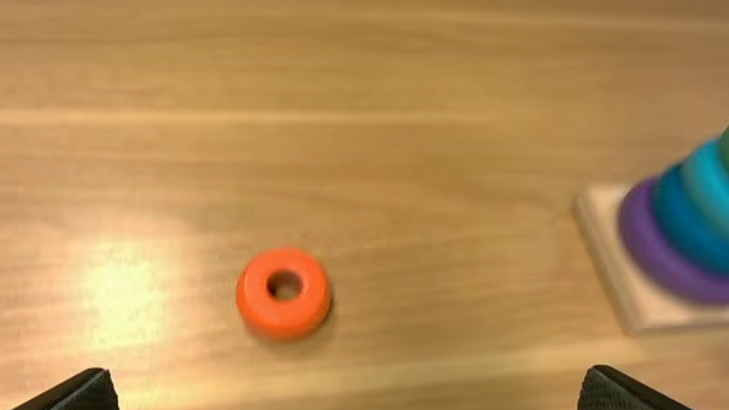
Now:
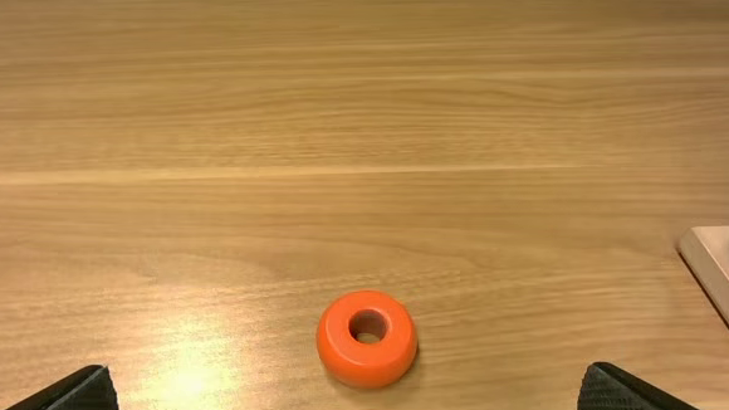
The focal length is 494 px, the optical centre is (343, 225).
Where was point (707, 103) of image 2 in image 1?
[618, 59]
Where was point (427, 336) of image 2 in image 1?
[341, 288]
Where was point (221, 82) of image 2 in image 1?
[136, 8]
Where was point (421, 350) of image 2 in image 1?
[335, 302]
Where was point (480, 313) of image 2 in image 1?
[392, 266]
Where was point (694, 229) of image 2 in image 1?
[589, 188]
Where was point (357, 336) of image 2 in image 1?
[275, 291]
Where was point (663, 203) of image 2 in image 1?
[565, 159]
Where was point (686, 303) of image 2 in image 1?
[572, 256]
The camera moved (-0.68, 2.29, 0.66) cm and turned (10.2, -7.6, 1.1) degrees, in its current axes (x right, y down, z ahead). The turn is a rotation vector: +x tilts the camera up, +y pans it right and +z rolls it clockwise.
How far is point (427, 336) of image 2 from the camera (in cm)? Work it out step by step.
Match in image 1: (341, 288)
Lens distortion: small
Without the rotation = (341, 288) rotated by (-10.2, 7.6, -1.1) degrees = (410, 381)
Disparity in y = 381 - 336 = 45 px
Pixels from centre = 381 - 225 = 156 px
Depth = (focal length × move down - pixels from centre × move ahead) / disparity = (494 × 2.29 - 156 × 0.66) / 45 = (1131.26 - 102.96) / 45 = 1028.3 / 45 = 22.9 cm
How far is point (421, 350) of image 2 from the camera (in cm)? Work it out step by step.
Match in image 1: (335, 302)
Lens distortion: small
Without the rotation = (335, 302) rotated by (-10.2, 7.6, -1.1) degrees = (405, 396)
Disparity in y = 396 - 350 = 46 px
Pixels from centre = 396 - 225 = 171 px
Depth = (focal length × move down - pixels from centre × move ahead) / disparity = (494 × 2.29 - 171 × 0.66) / 46 = (1131.26 - 112.86) / 46 = 1018.4 / 46 = 22.1 cm
